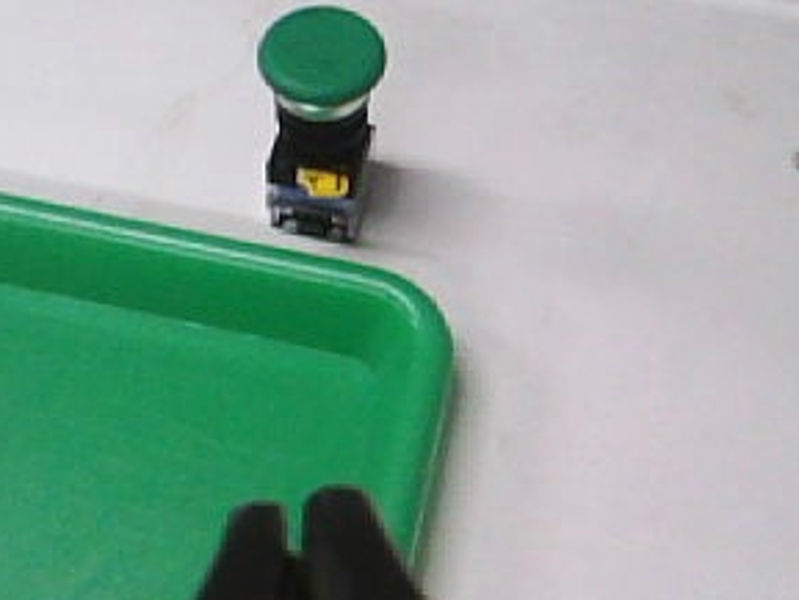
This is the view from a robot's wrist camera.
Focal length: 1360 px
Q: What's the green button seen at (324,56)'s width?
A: 4 centimeters, roughly.
